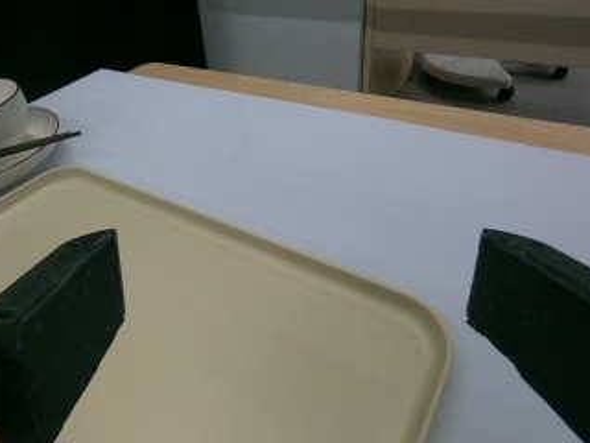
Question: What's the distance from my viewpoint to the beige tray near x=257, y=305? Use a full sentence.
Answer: Looking through the camera, the beige tray near x=257, y=305 is about 24.9 centimetres away.

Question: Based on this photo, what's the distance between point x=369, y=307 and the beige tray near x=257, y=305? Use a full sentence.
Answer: The 3D distance between point x=369, y=307 and the beige tray near x=257, y=305 comes to 6.8 centimetres.

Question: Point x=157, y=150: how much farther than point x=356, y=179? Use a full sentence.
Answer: The offset in depth of point x=157, y=150 relative to point x=356, y=179 is 5.7 centimetres.

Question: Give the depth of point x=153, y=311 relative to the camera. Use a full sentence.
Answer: The range from the camera to point x=153, y=311 is 24.8 centimetres.

